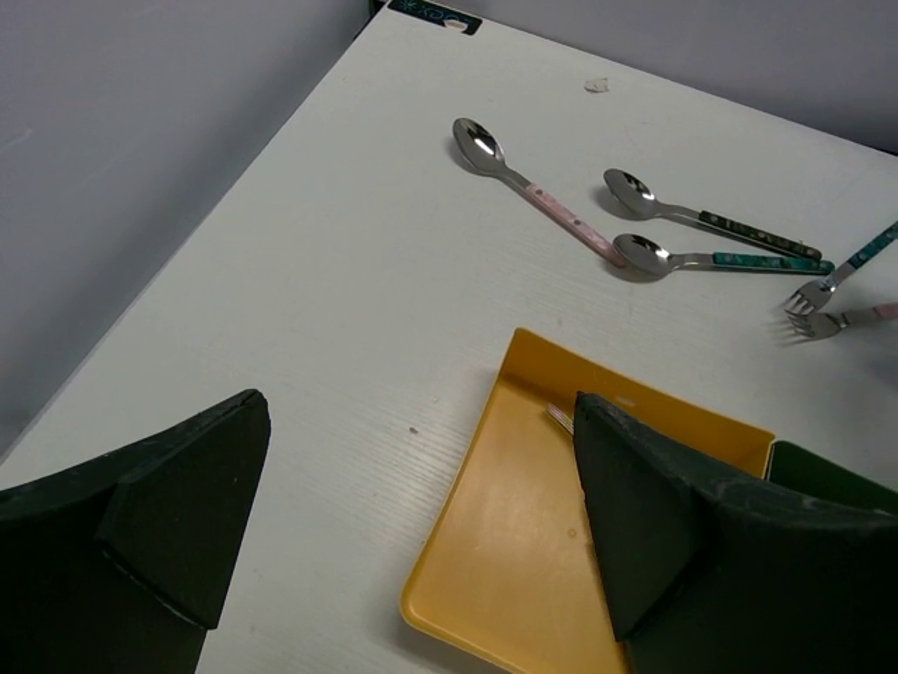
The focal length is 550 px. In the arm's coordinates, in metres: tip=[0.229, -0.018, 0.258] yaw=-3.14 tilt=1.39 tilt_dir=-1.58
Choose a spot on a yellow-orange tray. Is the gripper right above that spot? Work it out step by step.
Yellow-orange tray: at (503, 586)
Spot straight below the gripper: (397, 547)
Gap right in the picture ≈ 0.071 m
Gap up in the picture ≈ -0.023 m
Picture right, in the arm's axes = (cos(yaw), sin(yaw)) = (cos(-3.14), sin(-3.14)) = (-1.000, -0.002)
Picture up, in the arm's axes = (-sin(yaw), cos(yaw)) = (0.002, -1.000)
Move = gap right * picture right + gap up * picture up = 0.071 * (-1.000, -0.002) + (-0.023) * (0.002, -1.000) = (-0.071, 0.023) m
New position = tip + move = (0.229, -0.018) + (-0.071, 0.023) = (0.158, 0.005) m
Length of the move = sqrt((-0.071)^2 + 0.023^2) = 0.075 m
Lined up (within 0.02 m)? 0.075 >= 0.02, so no
